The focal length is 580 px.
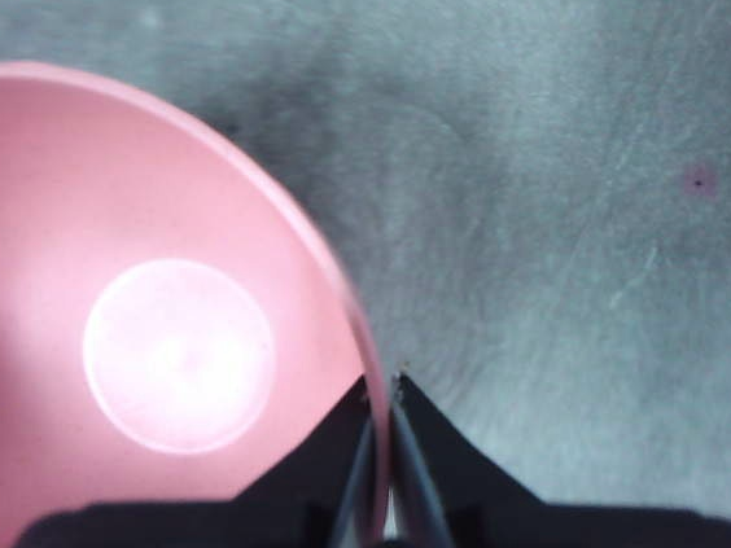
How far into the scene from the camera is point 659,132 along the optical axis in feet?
0.611

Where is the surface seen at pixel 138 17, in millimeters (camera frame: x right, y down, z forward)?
(-86, -97, 225)

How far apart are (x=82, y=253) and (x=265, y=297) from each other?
0.174ft

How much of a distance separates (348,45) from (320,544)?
0.591 ft

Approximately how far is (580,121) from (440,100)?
47 millimetres

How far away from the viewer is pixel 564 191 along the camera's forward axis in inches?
7.56

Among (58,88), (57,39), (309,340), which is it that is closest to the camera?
(58,88)

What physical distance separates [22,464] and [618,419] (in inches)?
7.10

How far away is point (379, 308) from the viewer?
0.667ft

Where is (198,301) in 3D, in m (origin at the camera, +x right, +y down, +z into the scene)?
(-0.051, 0.008, 0.180)

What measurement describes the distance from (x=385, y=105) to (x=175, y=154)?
86 millimetres

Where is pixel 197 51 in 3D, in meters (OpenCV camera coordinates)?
(-0.062, -0.083, 0.220)

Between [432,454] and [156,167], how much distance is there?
102 mm

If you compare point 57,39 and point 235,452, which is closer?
point 235,452

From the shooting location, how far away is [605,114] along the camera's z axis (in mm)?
190

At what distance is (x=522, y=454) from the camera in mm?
192

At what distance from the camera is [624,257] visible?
7.39 inches

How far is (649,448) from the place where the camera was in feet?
0.605

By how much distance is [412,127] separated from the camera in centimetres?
20.3

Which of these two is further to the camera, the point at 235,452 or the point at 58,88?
the point at 235,452

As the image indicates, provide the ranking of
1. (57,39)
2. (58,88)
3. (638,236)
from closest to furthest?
(58,88)
(638,236)
(57,39)

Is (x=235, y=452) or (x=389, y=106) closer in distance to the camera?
(x=235, y=452)

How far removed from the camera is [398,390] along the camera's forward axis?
121 mm
